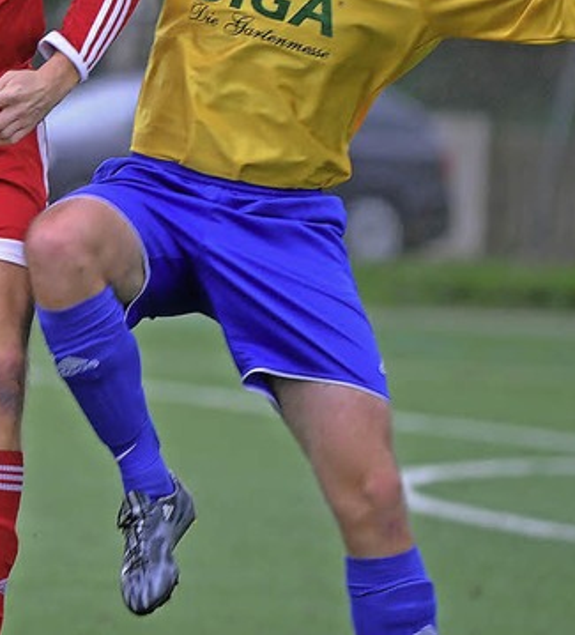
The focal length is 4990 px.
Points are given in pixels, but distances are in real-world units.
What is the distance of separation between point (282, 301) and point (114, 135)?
101ft

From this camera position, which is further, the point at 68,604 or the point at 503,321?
the point at 503,321

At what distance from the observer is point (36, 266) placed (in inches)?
456

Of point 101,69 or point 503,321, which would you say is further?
point 101,69

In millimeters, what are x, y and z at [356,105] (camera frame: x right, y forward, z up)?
(176, 12692, 540)

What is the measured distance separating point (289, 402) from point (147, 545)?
80 cm

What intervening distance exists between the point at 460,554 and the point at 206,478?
11.7 ft

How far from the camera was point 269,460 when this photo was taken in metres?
26.1

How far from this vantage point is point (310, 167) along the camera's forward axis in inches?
491

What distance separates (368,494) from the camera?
39.0ft

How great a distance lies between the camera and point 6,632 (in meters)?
17.8

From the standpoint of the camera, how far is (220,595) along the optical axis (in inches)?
763

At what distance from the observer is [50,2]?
4960 centimetres

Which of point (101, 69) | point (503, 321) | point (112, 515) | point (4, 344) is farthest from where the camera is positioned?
point (101, 69)

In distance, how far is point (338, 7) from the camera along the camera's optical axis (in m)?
12.4

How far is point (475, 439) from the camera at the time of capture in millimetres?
28325

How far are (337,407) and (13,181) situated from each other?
0.94 m

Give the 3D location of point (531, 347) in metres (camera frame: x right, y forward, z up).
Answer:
(1.85, 37.90, -0.23)

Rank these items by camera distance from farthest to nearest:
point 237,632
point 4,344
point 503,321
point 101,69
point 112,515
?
point 101,69 → point 503,321 → point 112,515 → point 237,632 → point 4,344

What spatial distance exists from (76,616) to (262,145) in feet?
20.9

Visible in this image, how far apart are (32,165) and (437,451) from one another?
15.2 meters

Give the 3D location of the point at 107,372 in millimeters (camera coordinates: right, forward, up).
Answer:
(-426, 11773, -130)

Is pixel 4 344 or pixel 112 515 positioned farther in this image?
pixel 112 515
